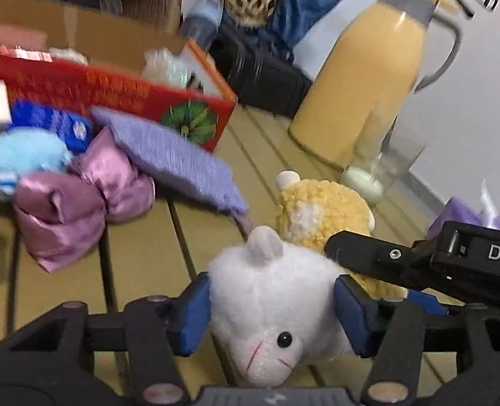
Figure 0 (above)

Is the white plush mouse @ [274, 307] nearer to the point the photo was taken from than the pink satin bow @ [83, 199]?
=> yep
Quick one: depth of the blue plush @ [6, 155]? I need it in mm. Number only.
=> 197
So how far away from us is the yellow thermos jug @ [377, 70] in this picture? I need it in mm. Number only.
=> 493
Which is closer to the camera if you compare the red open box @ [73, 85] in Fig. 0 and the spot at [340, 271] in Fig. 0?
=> spot at [340, 271] in Fig. 0
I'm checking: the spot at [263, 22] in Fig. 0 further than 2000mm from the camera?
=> nope
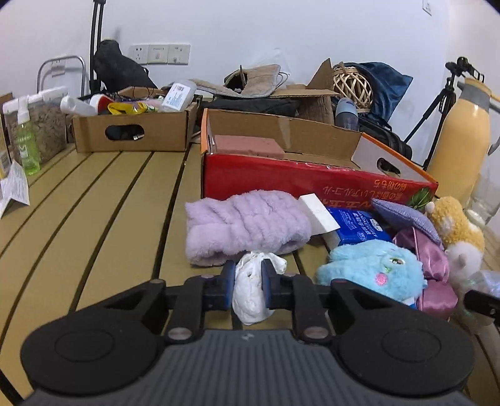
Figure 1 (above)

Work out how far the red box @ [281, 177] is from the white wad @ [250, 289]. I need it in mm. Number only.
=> 120
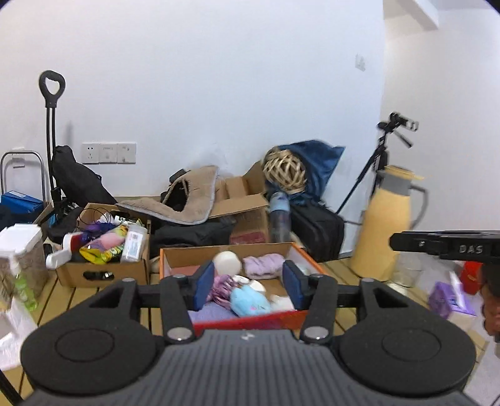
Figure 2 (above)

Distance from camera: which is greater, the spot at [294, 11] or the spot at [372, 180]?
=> spot at [372, 180]
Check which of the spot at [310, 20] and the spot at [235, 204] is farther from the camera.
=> spot at [310, 20]
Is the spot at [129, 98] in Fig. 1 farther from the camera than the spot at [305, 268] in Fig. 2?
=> nope
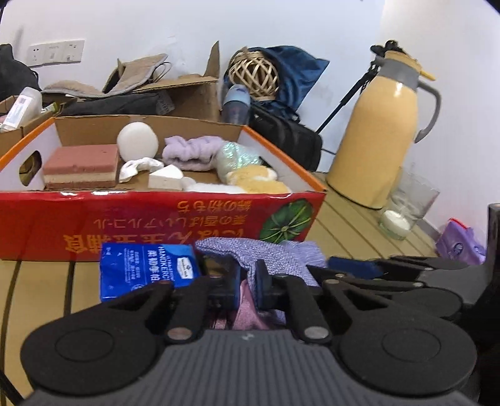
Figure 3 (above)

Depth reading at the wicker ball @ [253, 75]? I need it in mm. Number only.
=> 724
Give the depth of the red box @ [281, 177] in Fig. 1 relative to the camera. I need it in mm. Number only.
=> 218
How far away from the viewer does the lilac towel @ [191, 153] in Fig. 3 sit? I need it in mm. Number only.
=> 322
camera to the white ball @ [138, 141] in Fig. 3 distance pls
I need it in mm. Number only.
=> 296
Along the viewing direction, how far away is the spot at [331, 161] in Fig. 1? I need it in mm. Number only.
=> 444
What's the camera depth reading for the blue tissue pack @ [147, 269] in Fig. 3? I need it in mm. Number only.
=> 150
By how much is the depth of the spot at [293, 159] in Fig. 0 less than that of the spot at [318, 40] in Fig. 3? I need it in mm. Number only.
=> 351
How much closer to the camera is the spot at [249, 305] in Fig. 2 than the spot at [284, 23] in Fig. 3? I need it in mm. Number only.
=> 387
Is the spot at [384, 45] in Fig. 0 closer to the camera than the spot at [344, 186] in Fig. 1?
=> nope
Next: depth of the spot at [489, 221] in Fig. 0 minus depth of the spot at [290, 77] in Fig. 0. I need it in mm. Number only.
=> -452
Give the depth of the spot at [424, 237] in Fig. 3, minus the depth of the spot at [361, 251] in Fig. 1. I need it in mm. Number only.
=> 213
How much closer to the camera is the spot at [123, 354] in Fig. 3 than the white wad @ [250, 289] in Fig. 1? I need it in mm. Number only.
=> 85
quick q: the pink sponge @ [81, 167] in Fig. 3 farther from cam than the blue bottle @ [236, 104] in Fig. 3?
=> nope
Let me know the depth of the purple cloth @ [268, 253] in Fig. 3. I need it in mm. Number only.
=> 172
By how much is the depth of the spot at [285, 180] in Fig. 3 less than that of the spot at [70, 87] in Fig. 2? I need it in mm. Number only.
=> 399
